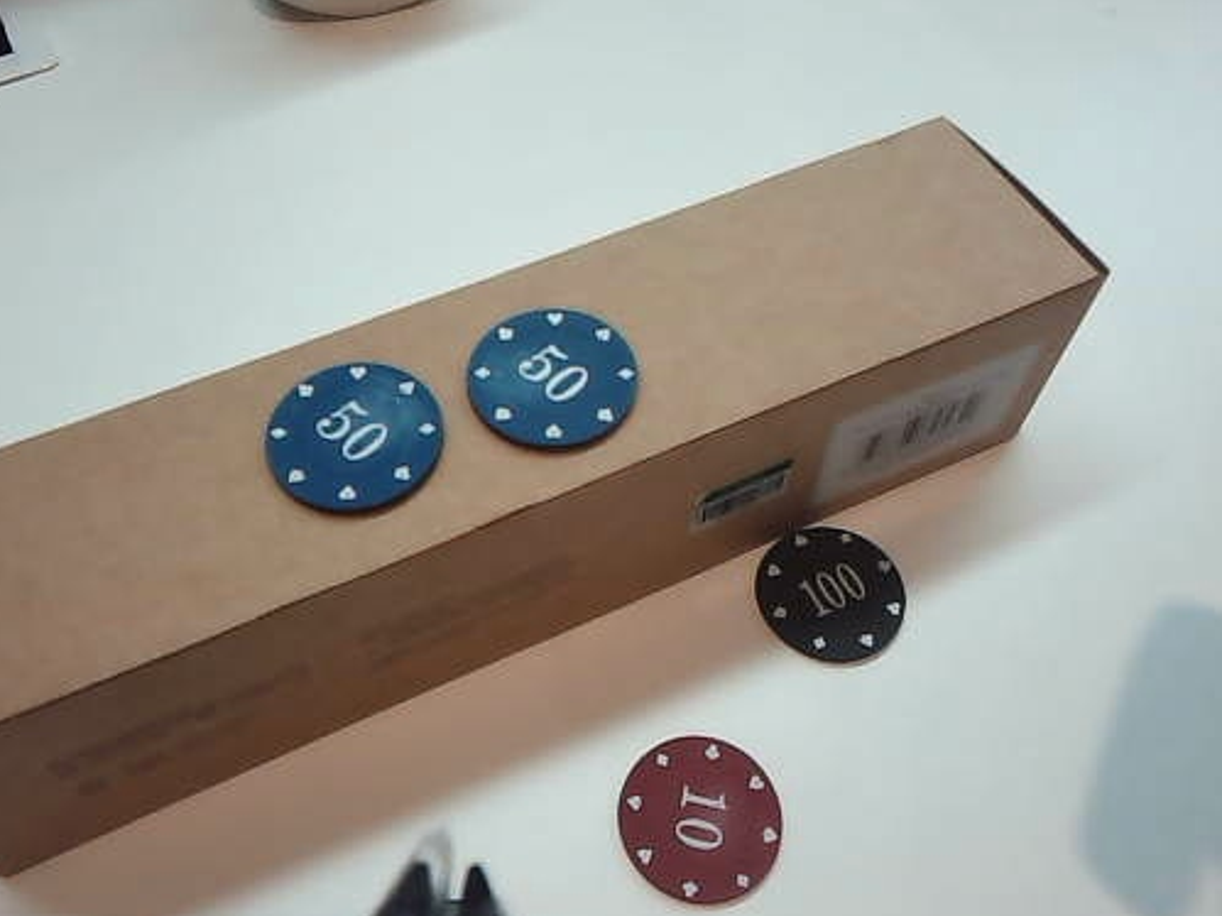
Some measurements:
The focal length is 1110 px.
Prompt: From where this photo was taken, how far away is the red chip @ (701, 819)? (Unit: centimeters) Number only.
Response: 26.3

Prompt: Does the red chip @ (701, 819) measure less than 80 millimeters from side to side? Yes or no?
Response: Yes

